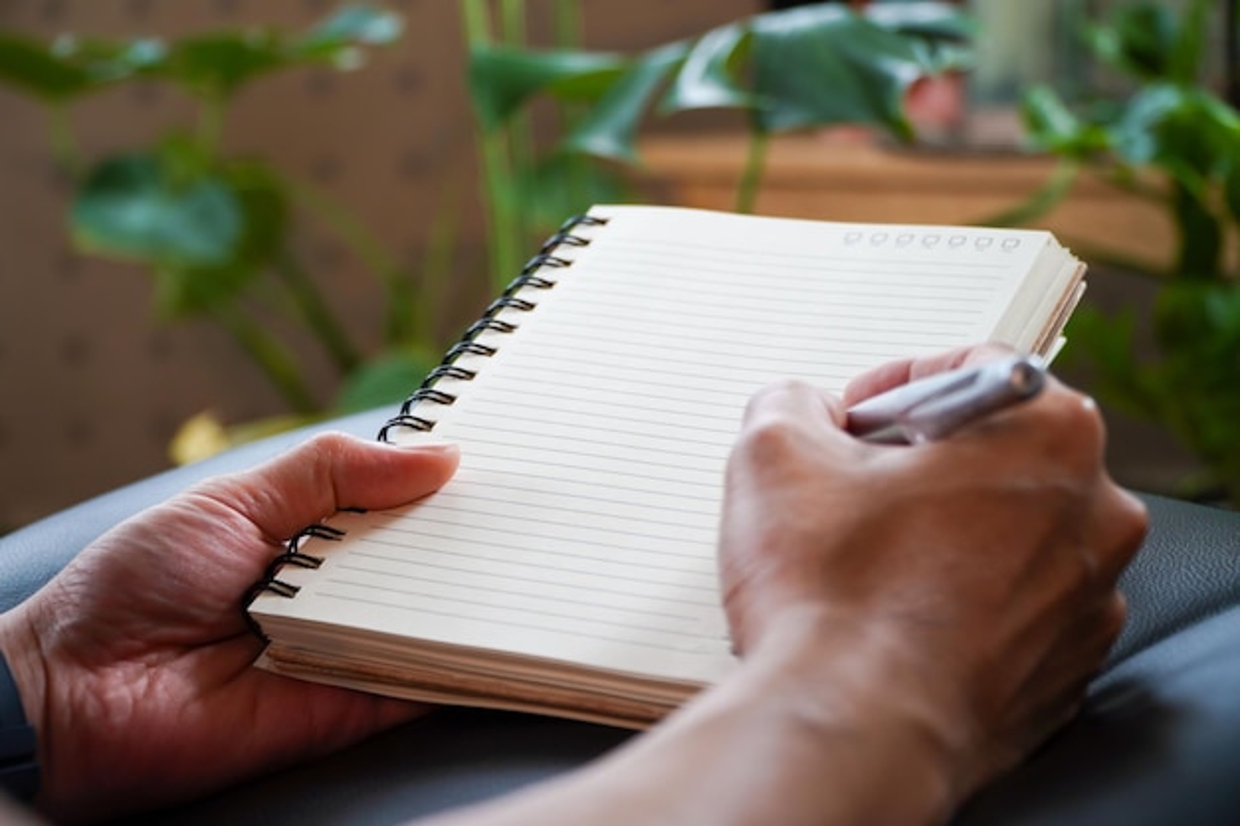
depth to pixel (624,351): 0.636 metres
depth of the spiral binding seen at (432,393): 0.636 metres
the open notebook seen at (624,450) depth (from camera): 0.605 metres
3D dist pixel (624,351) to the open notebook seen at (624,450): 0.040 metres
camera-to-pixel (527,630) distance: 0.558 metres
